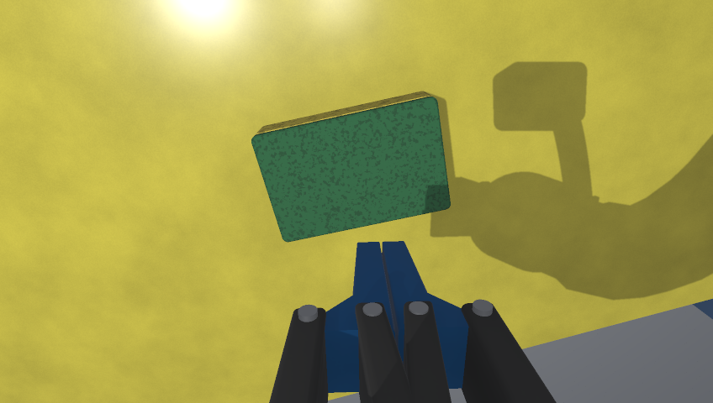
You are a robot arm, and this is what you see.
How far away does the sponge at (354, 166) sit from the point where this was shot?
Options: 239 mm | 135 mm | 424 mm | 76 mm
239 mm
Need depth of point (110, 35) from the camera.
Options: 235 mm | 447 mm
235 mm
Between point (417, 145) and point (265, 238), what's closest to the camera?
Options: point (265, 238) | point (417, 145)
point (417, 145)
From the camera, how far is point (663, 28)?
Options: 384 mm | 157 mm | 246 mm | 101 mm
246 mm
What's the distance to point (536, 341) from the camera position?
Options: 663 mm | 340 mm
340 mm
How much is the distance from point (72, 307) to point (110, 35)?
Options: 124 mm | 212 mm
212 mm
